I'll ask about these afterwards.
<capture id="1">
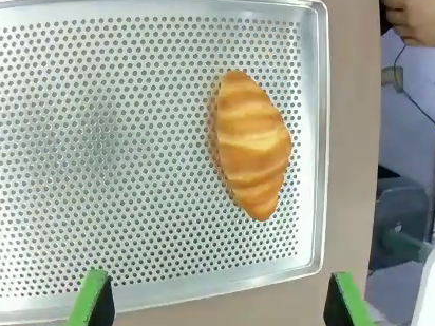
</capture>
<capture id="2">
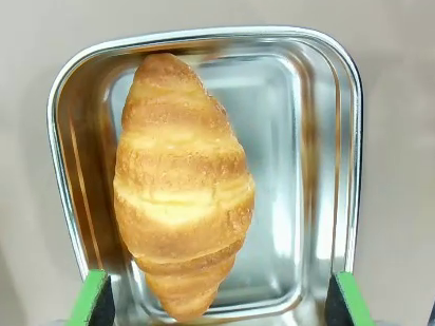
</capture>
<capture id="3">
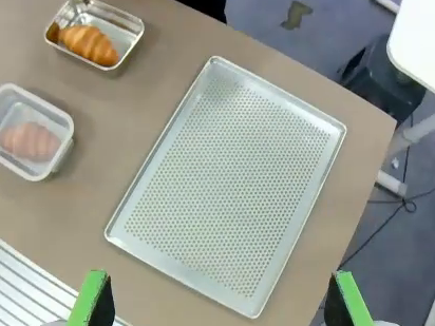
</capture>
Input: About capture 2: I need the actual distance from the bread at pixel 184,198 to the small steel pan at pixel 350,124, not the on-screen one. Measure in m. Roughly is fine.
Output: Looks like 0.08 meters.
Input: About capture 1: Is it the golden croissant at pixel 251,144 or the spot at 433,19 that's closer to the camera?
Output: The golden croissant at pixel 251,144 is closer to the camera.
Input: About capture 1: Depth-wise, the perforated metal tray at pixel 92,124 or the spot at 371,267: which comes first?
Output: The perforated metal tray at pixel 92,124 is closest.
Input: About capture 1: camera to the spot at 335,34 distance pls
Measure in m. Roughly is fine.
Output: Close to 0.39 meters.
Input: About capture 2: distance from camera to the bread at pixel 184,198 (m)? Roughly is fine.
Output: That's 0.16 meters.
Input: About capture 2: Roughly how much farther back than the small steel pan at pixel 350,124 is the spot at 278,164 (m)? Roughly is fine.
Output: Around 0.05 meters deeper.
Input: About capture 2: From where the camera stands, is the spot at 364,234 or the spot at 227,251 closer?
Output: The spot at 227,251 sits closer.
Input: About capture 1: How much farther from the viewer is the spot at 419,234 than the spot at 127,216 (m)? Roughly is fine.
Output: Roughly 0.78 meters.
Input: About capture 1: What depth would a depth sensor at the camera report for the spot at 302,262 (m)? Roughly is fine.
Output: 0.43 meters, roughly.
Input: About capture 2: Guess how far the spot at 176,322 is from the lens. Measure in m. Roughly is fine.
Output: The camera is 0.23 meters from the spot at 176,322.
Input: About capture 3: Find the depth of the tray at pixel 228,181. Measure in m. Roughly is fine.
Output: 0.69 meters.
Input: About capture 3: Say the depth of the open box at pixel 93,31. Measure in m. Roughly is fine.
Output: Roughly 0.69 meters from the viewpoint.
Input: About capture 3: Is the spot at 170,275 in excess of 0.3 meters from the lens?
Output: Yes.
